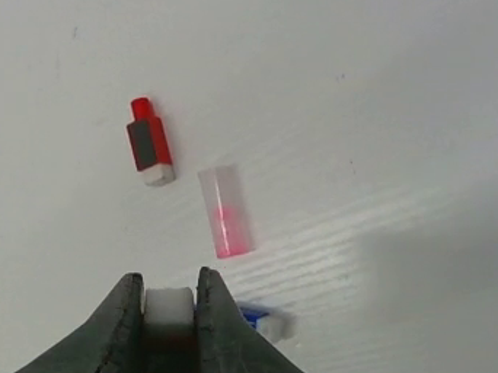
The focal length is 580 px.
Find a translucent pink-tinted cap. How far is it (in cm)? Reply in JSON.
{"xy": [222, 187], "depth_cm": 24.9}
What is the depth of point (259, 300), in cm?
24.5
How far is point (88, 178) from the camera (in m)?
0.29
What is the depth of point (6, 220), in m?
0.33
